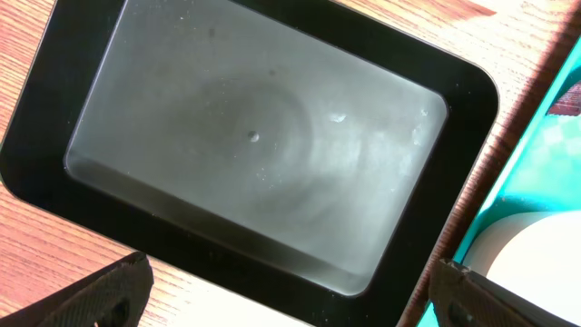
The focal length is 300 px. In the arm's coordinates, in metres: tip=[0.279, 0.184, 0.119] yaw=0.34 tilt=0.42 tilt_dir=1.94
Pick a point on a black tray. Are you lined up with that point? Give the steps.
Black tray: pixel (39, 181)
Going straight down, the gripper lands at: (292, 202)
Offset right in the image ~ -0.174 m
Offset up in the image ~ 0.017 m
Image right, in the arm's axes = (cos(yaw), sin(yaw)) = (cos(0.34), sin(0.34)) = (0.943, 0.333)
Image up, in the arm's axes = (-sin(yaw), cos(yaw)) = (-0.333, 0.943)
Move = offset right * image right + offset up * image up = -0.174 * (0.943, 0.333) + 0.017 * (-0.333, 0.943) = (-0.170, -0.042) m
Target = tip + move = (0.279, 0.184) + (-0.170, -0.042) = (0.109, 0.142) m
Distance to move = sqrt((-0.170)**2 + (-0.042)**2) = 0.175 m
Lined up (within 0.02 m)? 0.175 >= 0.02, so no
